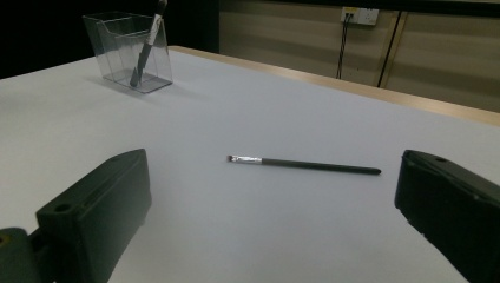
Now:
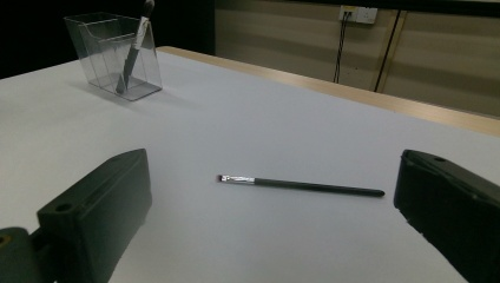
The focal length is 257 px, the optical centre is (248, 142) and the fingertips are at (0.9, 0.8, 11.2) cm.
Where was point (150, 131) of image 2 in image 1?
[163, 120]
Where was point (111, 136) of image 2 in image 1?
[127, 124]
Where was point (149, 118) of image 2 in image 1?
[161, 109]
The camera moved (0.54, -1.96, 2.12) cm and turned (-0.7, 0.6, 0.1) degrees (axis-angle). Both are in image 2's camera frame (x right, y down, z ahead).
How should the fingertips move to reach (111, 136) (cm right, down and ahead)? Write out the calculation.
Same point in image 1: (127, 124)
Lens distortion: small
With the camera's turn undone = (127, 124) rotated by (0.7, -0.6, -0.1) degrees = (124, 121)
Parallax in y = 121 - 136 = -15 px
Pixels from centre = 121 - 142 = -21 px
Depth = (focal length * move down - pixels from centre * move ahead) / parallax = (257 * (-1.96) - (-21) * 2.12) / (-15) = (-503.72 - (-44.52)) / (-15) = -459.2 / (-15) = 30.6 cm
Right of the camera: about -16.5 cm
Down from the camera: about -0.7 cm
Offset = (right, down, depth) - fingertips = (-16.5, -0.7, 30.6) - (0.9, 0.8, 11.2) = (-17.4, -1.5, 19.4) cm
If I closed now, would that point be between the fingertips? no
